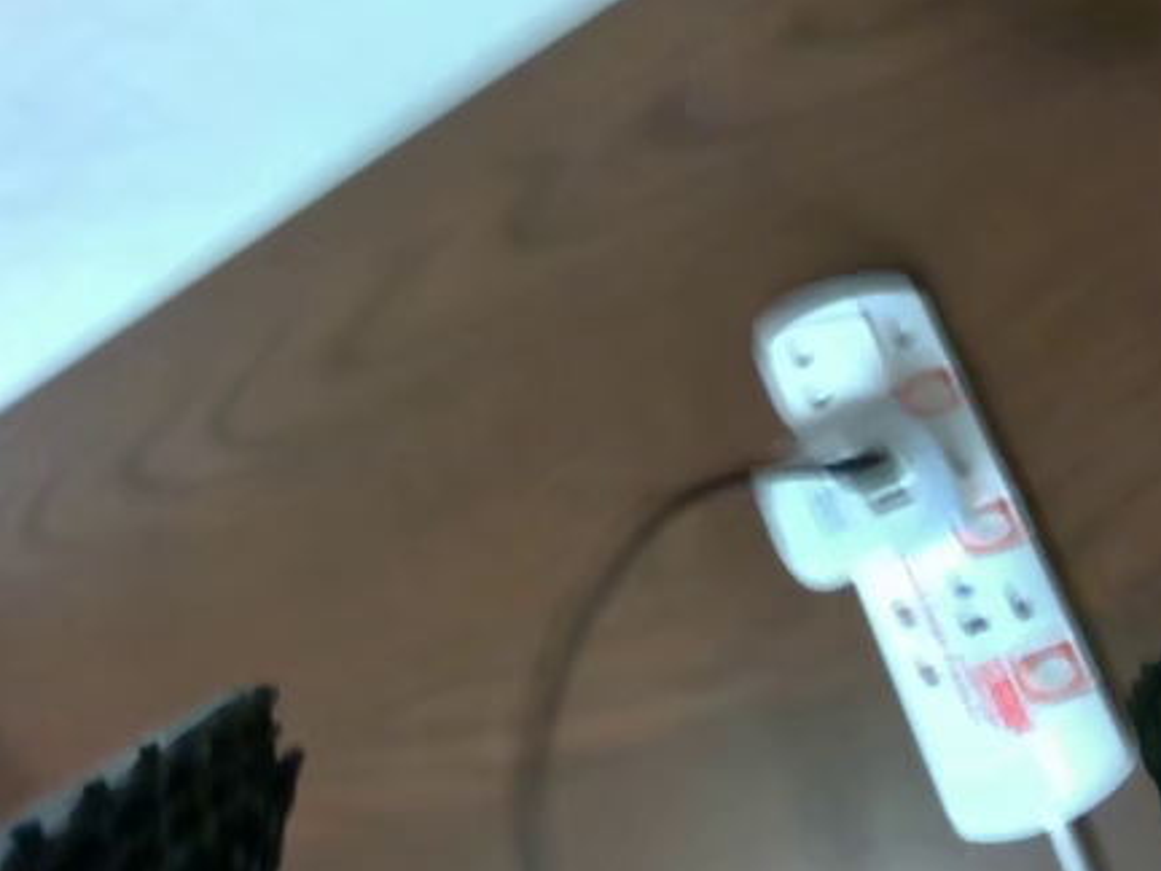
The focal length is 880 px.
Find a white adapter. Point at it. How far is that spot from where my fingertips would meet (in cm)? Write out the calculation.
Where the fingertips would meet: pixel (675, 730), depth ≈ 9.5 cm
White adapter: pixel (909, 530), depth ≈ 29.8 cm
Forward = object depth - fingertip depth = 29.8 - 9.5 = 20.3 cm
Right of the fingertips ≈ 8.0 cm
Down from the fingertips ≈ 0.6 cm
Total distance = √(forward² + right² + down²) = √(20.3² + 8.0² + 0.6²) = 21.8 cm
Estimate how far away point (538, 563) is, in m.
0.426
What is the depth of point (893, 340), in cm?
33.8
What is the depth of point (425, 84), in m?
0.468
